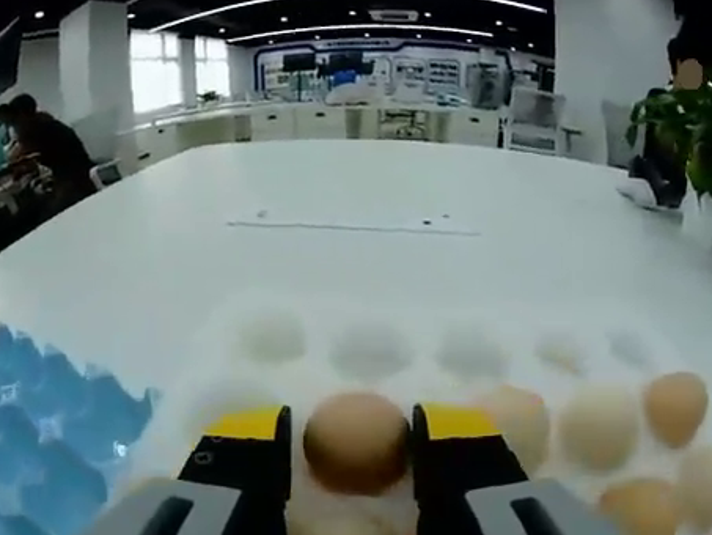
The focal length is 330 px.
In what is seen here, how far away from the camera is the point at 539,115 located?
226.5 cm

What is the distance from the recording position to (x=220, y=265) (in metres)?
0.298

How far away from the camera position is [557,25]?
2.471 metres

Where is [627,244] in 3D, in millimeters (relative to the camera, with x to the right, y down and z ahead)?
(363, -26, 333)

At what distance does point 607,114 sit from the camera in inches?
41.50

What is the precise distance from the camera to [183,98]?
4805mm

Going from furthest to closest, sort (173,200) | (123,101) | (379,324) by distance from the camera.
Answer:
(123,101) > (173,200) > (379,324)

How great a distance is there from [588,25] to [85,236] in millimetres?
3799

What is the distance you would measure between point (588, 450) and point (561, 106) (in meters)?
2.979

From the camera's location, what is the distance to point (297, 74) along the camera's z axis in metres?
4.886

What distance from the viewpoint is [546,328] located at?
17.3 centimetres

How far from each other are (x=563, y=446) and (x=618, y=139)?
4.994ft

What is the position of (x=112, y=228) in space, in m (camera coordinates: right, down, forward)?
(-0.351, -0.052, 0.384)

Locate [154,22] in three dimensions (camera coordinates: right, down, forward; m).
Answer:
(-3.401, -4.096, 3.692)

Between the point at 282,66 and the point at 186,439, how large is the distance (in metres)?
6.064

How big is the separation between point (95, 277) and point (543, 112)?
9.747ft

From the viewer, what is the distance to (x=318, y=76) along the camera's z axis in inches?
192.26

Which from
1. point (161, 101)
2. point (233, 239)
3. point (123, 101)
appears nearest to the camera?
point (233, 239)

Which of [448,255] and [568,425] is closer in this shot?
[568,425]

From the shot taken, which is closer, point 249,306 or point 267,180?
point 249,306

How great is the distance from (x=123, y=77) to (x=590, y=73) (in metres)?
5.416

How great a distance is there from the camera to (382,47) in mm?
4968

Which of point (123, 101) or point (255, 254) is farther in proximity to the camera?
point (123, 101)
